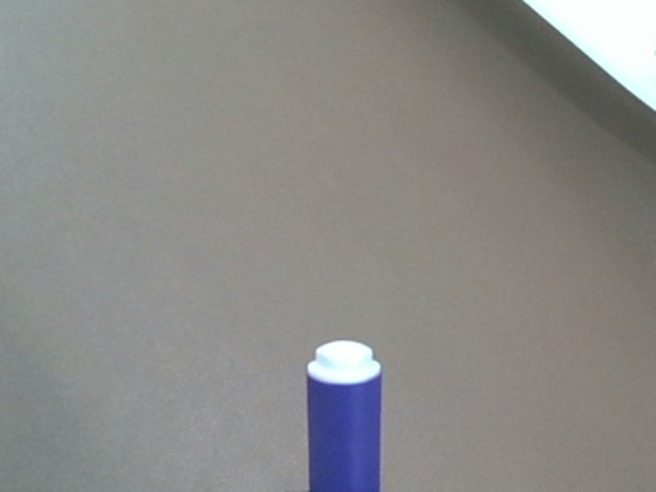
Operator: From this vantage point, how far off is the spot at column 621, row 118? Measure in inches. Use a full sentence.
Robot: The z-distance from the camera to the spot at column 621, row 118 is 18.7 in.
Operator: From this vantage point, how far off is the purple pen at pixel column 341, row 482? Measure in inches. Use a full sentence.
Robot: The z-distance from the camera to the purple pen at pixel column 341, row 482 is 5.5 in.
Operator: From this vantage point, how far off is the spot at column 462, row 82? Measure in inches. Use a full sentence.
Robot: The z-distance from the camera to the spot at column 462, row 82 is 18.5 in.
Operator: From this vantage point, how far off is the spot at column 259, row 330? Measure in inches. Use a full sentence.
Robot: The z-distance from the camera to the spot at column 259, row 330 is 13.0 in.
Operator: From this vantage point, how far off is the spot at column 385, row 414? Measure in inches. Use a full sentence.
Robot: The z-distance from the camera to the spot at column 385, row 414 is 12.3 in.
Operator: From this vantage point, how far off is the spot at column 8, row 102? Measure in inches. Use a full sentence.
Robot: The z-distance from the camera to the spot at column 8, row 102 is 15.4 in.
